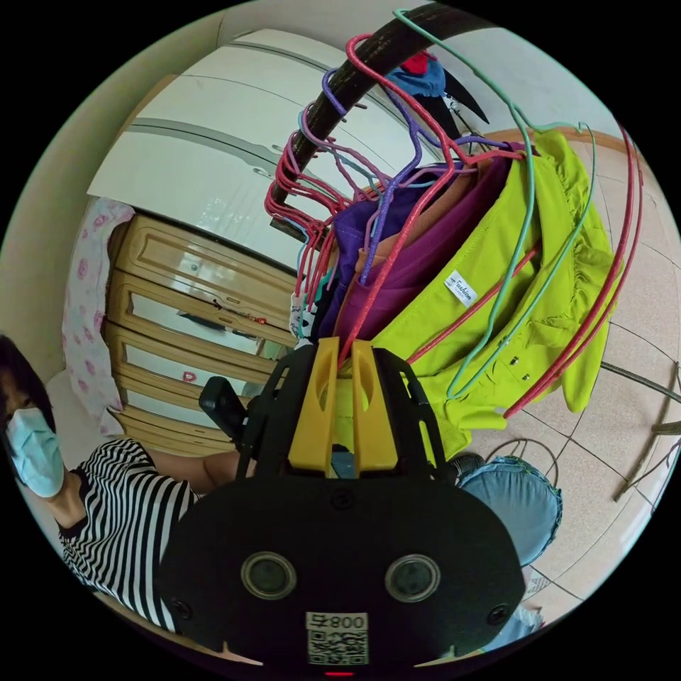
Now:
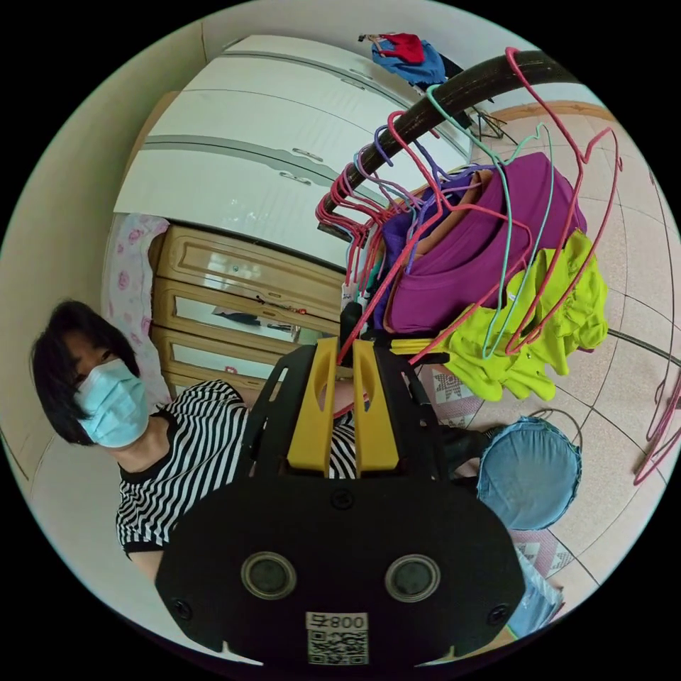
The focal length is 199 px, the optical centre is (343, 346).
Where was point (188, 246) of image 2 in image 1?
[149, 239]
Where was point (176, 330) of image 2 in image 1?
[130, 330]
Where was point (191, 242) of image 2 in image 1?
[153, 235]
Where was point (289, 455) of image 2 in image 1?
on the gripper
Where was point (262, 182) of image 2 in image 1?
[234, 176]
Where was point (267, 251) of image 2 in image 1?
[230, 252]
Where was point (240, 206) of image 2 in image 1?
[207, 200]
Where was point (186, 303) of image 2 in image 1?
[142, 301]
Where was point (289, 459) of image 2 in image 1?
on the gripper
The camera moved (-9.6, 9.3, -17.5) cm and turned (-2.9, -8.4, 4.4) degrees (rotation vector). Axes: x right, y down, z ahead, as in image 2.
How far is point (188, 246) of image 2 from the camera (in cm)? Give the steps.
Same point in image 1: (149, 239)
Lens distortion: too large to triangulate
Estimated depth ≈ 143.0 cm
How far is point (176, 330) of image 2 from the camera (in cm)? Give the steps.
Same point in image 1: (130, 330)
Lens distortion: too large to triangulate
Estimated depth ≈ 178.6 cm
